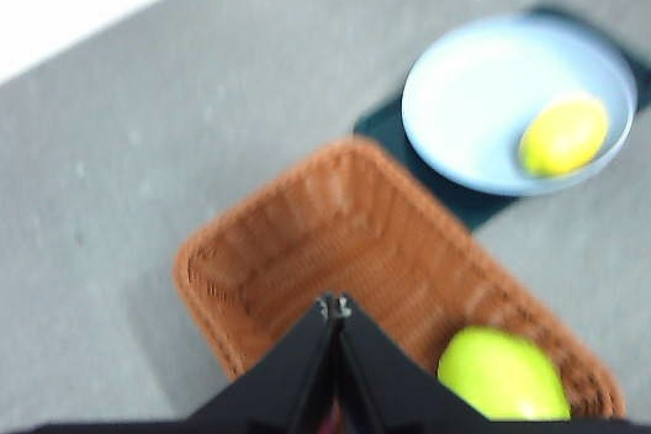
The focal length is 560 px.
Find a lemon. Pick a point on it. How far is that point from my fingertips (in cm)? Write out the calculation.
Where the fingertips would meet: pixel (334, 312), depth ≈ 13.3 cm
Lemon: pixel (562, 136), depth ≈ 45.5 cm
Ahead = object depth − fingertip depth = 45.5 − 13.3 = 32.2 cm
Right of the fingertips ≈ 18.5 cm
Down from the fingertips ≈ -7.8 cm
Straight-line distance = √(ahead² + right² + down²) = √(32.2² + 18.5² + (-7.8)²) = 37.9 cm
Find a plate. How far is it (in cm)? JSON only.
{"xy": [486, 88], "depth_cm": 56.7}
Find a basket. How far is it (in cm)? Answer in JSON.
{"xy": [338, 237], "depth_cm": 49.6}
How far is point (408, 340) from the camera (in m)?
0.44
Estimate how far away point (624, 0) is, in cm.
60.7
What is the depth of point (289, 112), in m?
0.60
